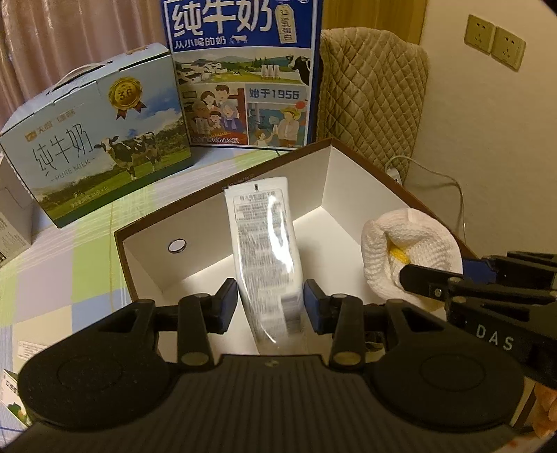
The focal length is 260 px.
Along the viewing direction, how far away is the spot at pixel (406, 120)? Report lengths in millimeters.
634
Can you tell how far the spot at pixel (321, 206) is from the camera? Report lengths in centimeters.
35.8
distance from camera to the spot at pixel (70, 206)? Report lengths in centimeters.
32.4
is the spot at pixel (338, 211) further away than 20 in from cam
no
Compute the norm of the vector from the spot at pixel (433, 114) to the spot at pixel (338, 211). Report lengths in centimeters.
57.1
